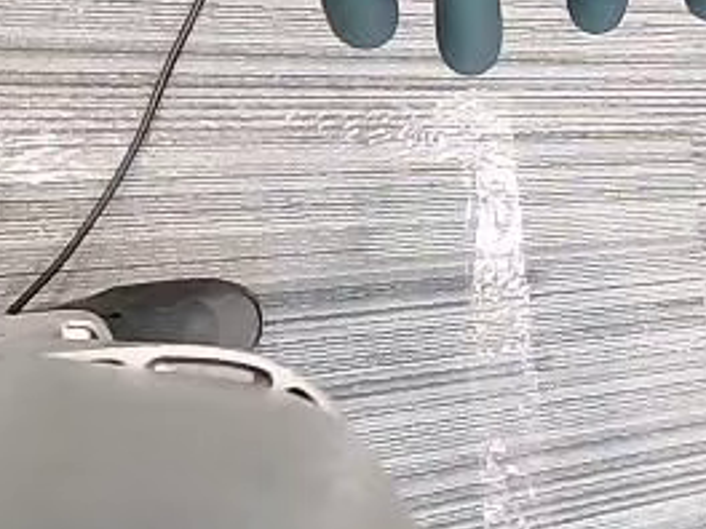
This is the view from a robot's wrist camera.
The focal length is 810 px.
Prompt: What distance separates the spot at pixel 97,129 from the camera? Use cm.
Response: 53.1 centimetres.

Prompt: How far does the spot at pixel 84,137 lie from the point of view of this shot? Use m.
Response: 0.529 metres.

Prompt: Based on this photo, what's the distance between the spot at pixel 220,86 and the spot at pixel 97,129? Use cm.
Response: 7.6 centimetres.

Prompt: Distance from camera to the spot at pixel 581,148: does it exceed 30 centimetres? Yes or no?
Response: Yes.

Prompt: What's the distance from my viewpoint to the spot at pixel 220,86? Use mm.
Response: 538 millimetres.

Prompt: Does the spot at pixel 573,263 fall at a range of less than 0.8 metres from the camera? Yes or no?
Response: Yes.

